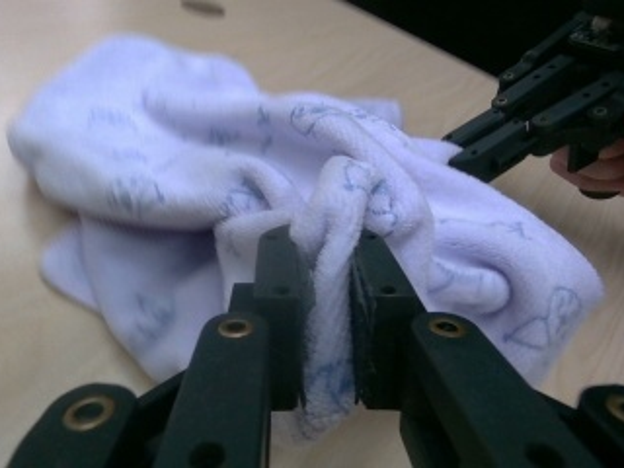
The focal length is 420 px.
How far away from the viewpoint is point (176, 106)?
190mm

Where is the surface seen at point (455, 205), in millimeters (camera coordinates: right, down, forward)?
(48, -10, 149)

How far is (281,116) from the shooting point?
0.158 m

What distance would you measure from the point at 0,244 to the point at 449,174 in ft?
0.632

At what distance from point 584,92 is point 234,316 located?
223 millimetres

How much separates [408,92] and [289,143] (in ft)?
1.063

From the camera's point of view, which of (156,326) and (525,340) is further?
(156,326)

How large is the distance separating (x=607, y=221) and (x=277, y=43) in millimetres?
342

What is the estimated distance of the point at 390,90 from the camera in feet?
1.431

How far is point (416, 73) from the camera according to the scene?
496 millimetres

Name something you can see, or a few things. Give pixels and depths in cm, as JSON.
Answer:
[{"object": "towel", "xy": [158, 164], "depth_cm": 17.4}]

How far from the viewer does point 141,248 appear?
176 mm

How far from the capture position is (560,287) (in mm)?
123

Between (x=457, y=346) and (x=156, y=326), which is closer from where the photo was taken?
(x=457, y=346)

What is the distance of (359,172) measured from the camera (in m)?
0.113

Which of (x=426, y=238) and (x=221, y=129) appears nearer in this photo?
(x=426, y=238)

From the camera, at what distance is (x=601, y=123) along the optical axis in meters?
0.209

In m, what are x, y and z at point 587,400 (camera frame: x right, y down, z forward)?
(0.038, 0.023, 0.061)
